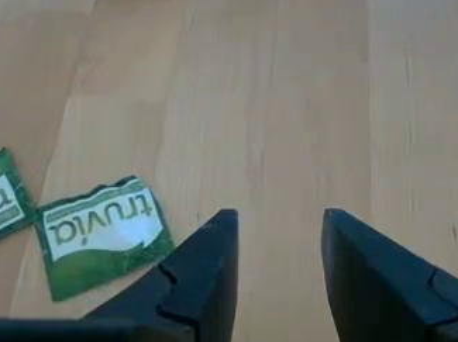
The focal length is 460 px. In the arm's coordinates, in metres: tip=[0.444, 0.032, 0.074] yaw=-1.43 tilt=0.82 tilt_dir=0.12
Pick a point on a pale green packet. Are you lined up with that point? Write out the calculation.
Pale green packet: pixel (103, 234)
Where the gripper would land if lowered vertically: (249, 290)
Gap right in the picture ≈ -0.058 m
Gap up in the picture ≈ 0.022 m
Picture right, in the arm's axes = (cos(yaw), sin(yaw)) = (cos(-1.43), sin(-1.43)) = (0.140, -0.990)
Picture up, in the arm's axes = (-sin(yaw), cos(yaw)) = (0.990, 0.140)
Move = gap right × picture right + gap up × picture up = -0.058 × (0.140, -0.990) + 0.022 × (0.990, 0.140) = (0.014, 0.061) m
Target = tip + move = (0.444, 0.032) + (0.014, 0.061) = (0.458, 0.093) m
Distance to move = √(0.014² + 0.061²) = 0.063 m
Lined up (within 0.02 m)? 0.063 ≥ 0.02, so no
